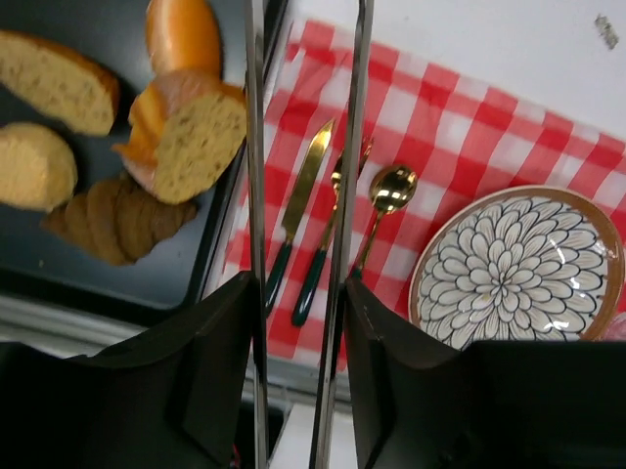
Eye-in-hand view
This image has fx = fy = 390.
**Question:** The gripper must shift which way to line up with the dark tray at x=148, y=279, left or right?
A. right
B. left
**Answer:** B

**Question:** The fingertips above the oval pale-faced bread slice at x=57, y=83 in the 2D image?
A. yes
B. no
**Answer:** B

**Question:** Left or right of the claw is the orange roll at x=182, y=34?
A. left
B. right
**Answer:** A

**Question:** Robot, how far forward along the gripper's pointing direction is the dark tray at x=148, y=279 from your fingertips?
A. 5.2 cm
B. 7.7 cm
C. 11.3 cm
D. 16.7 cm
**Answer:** C

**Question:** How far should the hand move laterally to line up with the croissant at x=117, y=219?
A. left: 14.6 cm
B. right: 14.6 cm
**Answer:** A

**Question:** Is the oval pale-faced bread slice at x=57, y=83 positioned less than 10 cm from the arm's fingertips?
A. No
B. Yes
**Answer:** A

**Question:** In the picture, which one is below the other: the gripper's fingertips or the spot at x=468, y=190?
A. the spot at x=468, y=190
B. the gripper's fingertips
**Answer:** B

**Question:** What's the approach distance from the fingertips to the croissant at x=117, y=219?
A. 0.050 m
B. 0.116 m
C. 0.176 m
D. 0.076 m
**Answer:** B

